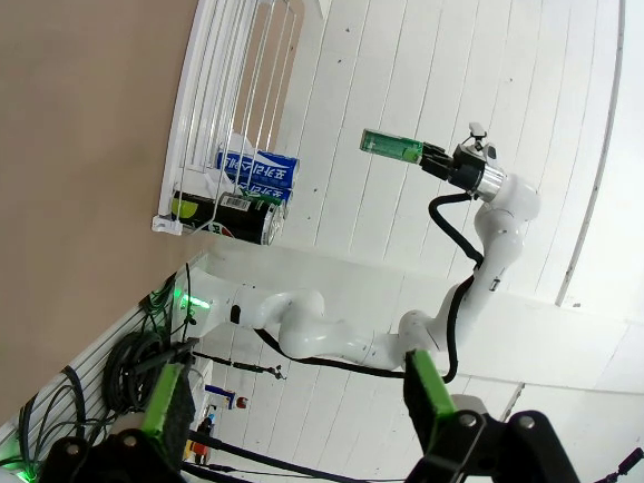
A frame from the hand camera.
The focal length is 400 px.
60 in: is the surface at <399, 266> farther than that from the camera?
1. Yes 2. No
1.
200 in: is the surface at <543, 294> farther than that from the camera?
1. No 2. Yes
1.
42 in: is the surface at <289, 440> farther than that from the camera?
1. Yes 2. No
1.
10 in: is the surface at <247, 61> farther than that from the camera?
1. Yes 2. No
1.
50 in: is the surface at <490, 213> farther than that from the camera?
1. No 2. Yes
1.
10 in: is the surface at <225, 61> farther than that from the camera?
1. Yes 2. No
1.
